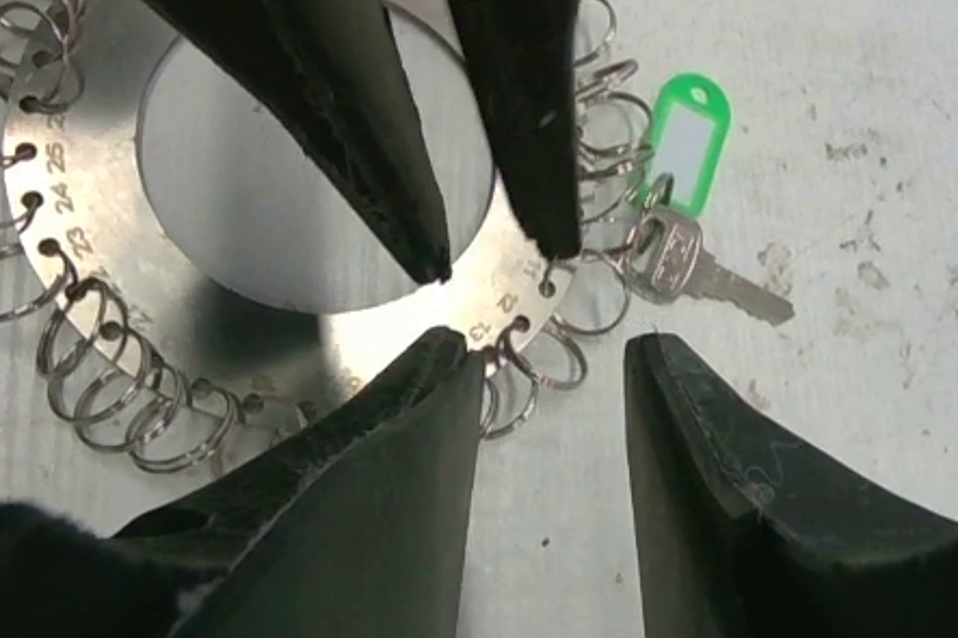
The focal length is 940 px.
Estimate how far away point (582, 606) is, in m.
0.221
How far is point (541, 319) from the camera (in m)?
0.238
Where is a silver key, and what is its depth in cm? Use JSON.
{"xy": [673, 271], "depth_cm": 25.4}
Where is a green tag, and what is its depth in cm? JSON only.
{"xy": [693, 115], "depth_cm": 27.1}
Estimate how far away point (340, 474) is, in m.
0.087
